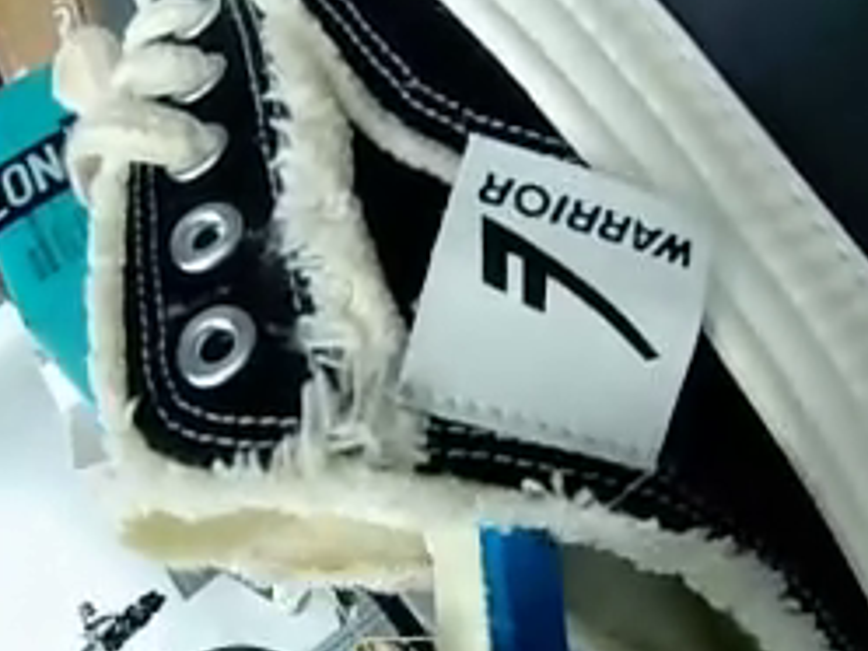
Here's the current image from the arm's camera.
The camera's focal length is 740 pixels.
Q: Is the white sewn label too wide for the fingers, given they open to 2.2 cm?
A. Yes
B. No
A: A
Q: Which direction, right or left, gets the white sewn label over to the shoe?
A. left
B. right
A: A
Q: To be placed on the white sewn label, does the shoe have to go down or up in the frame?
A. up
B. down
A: B
